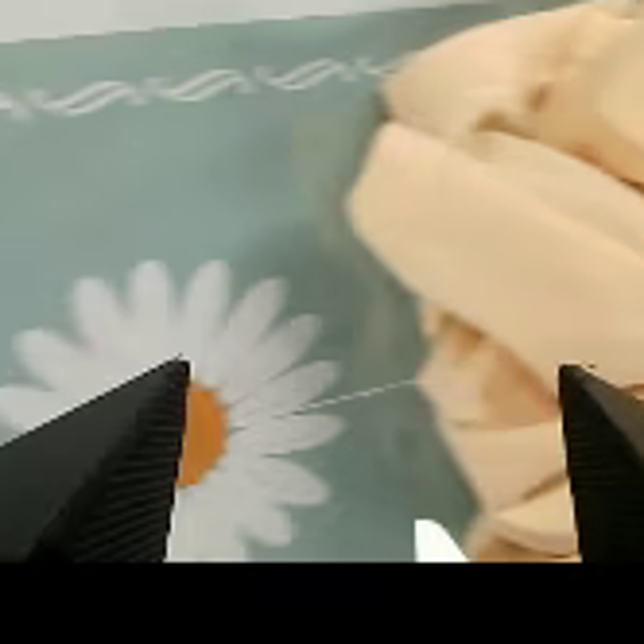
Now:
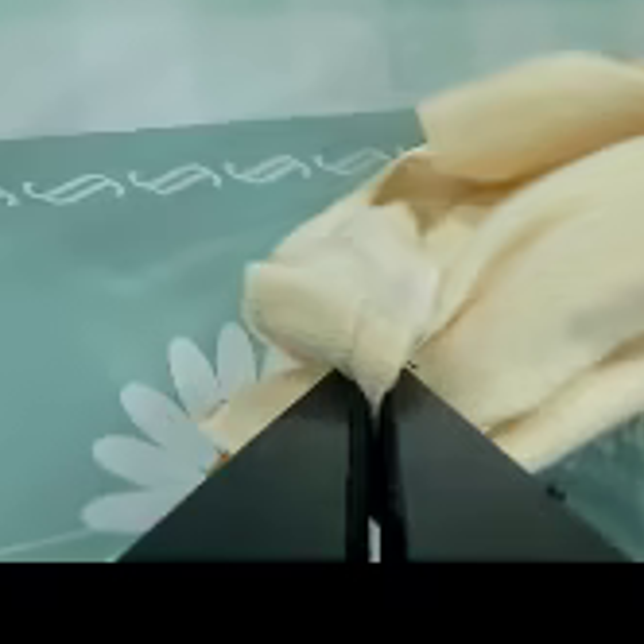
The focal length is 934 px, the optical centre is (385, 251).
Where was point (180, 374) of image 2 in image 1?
[87, 320]
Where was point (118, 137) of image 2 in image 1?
[3, 50]
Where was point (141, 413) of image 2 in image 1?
[43, 364]
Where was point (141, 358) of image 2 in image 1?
[41, 305]
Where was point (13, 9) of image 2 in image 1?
out of view
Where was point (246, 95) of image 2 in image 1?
out of view
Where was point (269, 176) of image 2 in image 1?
[187, 93]
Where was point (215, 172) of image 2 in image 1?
[122, 89]
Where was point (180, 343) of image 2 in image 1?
[86, 286]
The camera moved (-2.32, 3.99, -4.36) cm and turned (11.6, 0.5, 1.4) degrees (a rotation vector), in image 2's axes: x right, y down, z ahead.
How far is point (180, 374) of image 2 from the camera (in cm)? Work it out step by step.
Match in image 1: (87, 320)
Lens distortion: small
Without the rotation = (87, 320) rotated by (-11.6, -0.5, -1.4) degrees = (71, 524)
Disparity in y = 524 − 374 = 150 px
Pixels from centre = 524 − 251 = 273 px
Depth = (focal length × move down − pixels from centre × move ahead) ÷ disparity = (934 × 3.99 − 273 × (-4.36)) ÷ 150 = (3726.66 − (-1190.28)) ÷ 150 = 4916.94 ÷ 150 = 32.8 cm
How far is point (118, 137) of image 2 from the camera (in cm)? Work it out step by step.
Match in image 1: (3, 50)
Lens distortion: small
Without the rotation = (3, 50) rotated by (-11.6, -0.5, -1.4) degrees = (-1, 251)
Disparity in x = -1 − 118 = -119 px
Pixels from centre = -1 − 385 = -386 px
Depth = (focal length × move right − pixels from centre × move ahead) ÷ disparity = (934 × (-2.32) − (-386) × (-4.36)) ÷ (-119) = (-2166.88 − 1682.96) ÷ (-119) = -3849.84 ÷ (-119) = 32.4 cm
